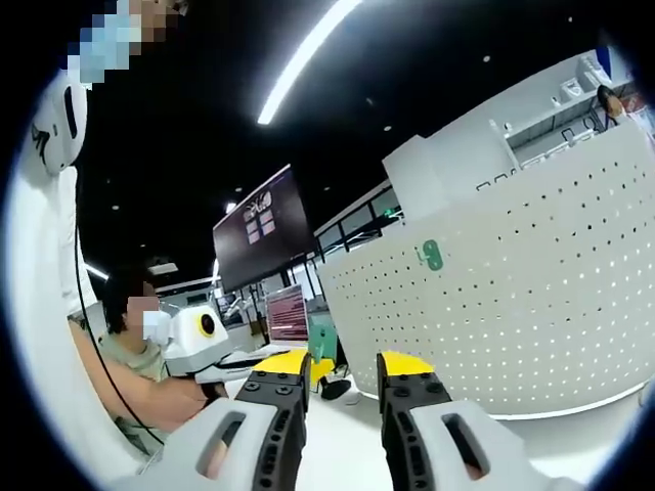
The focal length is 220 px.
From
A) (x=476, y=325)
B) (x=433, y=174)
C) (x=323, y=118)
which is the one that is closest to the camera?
(x=476, y=325)

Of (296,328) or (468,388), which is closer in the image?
(468,388)

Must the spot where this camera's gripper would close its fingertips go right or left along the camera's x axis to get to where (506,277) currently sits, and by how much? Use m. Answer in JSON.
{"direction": "right", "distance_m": 0.199}

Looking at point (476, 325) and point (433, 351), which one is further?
point (433, 351)

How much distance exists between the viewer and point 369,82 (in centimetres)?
173.1

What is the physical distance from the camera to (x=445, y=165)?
2457 mm

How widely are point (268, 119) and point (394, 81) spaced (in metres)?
1.39

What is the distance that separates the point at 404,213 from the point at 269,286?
274.8cm

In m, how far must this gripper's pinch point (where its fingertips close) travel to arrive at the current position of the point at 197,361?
0.15

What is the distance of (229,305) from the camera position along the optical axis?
14.554ft

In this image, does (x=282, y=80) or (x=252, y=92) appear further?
(x=252, y=92)

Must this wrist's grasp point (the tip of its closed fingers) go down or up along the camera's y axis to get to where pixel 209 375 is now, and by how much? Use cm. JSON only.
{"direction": "down", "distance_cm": 5.6}

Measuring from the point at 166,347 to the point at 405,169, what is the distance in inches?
124.43

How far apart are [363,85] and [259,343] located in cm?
450.8

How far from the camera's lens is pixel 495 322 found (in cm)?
22.9

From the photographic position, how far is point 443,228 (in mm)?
278

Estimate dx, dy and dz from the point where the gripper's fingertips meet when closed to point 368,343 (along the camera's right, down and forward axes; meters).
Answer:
(0.052, 0.144, 0.315)

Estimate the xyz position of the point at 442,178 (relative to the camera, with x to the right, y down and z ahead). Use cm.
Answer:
(135.3, -97.1, 252.0)

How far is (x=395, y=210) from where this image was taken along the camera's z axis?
383.4cm

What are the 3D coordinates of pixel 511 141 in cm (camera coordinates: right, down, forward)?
(163.8, -105.8, 138.3)

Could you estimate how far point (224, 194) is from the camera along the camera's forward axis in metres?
2.82

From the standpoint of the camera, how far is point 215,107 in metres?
1.49

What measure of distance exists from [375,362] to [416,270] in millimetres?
249

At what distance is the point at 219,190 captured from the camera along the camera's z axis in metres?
2.68

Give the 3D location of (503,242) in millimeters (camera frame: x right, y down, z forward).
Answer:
(202, -11, 213)

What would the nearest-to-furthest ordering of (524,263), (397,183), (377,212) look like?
(524,263)
(397,183)
(377,212)

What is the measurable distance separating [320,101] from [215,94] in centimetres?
109.5
